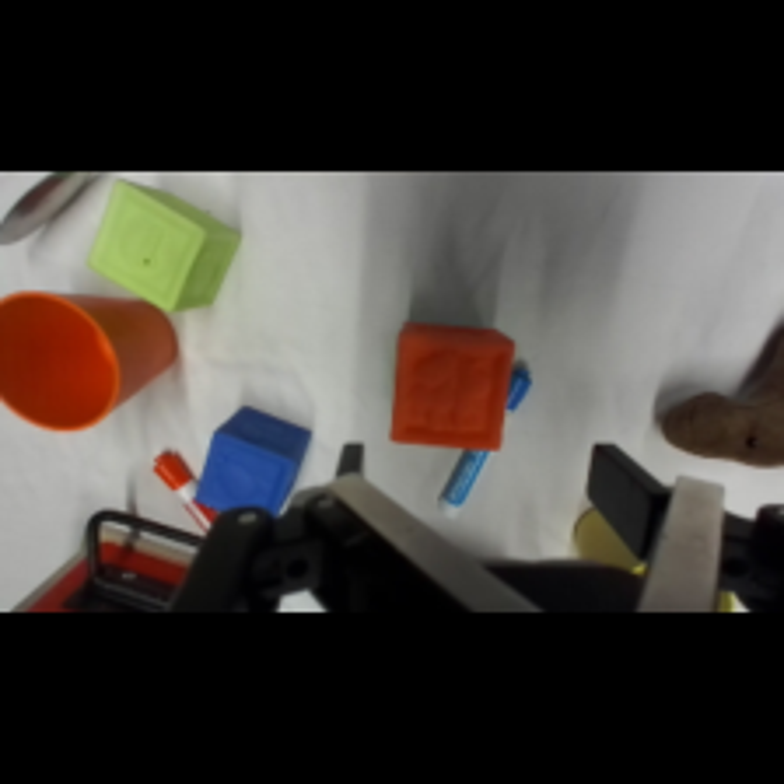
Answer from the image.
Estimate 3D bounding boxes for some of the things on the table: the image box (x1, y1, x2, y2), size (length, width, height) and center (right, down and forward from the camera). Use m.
- green cube block: [88, 182, 242, 312]; [0.059, 0.057, 0.050]; [-0.134, -0.088, 0.263] m

